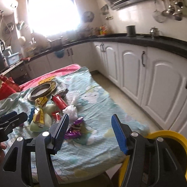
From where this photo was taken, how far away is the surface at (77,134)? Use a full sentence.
The range from the camera to the surface at (77,134) is 0.232 meters.
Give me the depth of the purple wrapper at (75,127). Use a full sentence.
The camera sees the purple wrapper at (75,127) at a depth of 0.250 meters.
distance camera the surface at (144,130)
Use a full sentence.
The distance between the lens and the surface at (144,130) is 0.233 meters.
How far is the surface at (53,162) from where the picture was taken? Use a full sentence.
The surface at (53,162) sits 0.171 meters from the camera.
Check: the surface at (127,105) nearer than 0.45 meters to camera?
No.
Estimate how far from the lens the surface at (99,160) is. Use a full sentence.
The depth of the surface at (99,160) is 0.174 meters.
